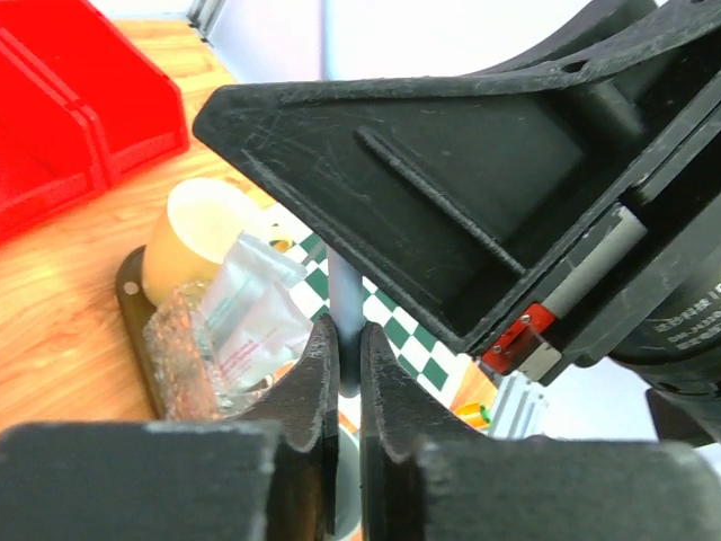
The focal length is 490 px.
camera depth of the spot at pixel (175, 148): 20.3 in
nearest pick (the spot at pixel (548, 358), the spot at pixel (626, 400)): the spot at pixel (548, 358)
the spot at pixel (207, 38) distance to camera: 30.7 in
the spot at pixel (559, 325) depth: 4.6 in
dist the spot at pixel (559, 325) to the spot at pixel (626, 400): 27.2 in
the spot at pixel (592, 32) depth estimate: 5.0 in
